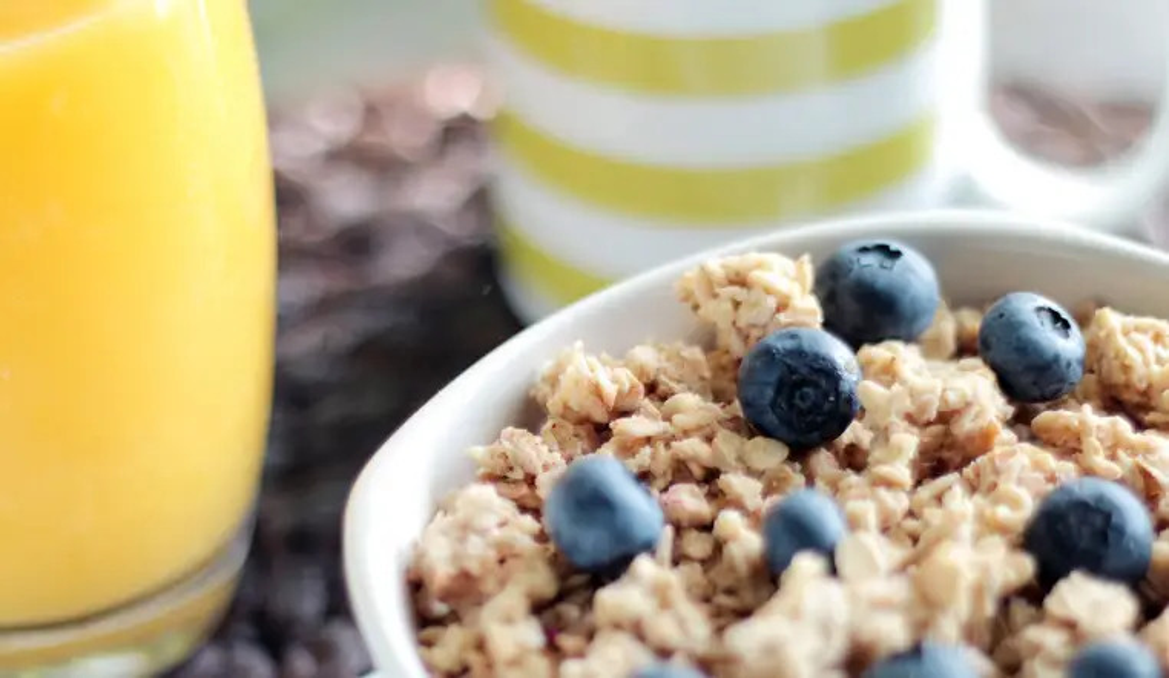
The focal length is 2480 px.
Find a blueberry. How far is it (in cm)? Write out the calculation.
Position in the image: (878, 292)
Edge pixels: (816, 289), (941, 295)
Size in pixels = √((941 − 816)² + (295 − 289)²) = 125 px
Actual size ≈ 1.6 cm
Distance = focal length × actual size / size in pixels = 2480 × 1.6 / 125 = 31.7 cm
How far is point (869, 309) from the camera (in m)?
0.317
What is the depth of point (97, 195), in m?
0.333
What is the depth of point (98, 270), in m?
0.336
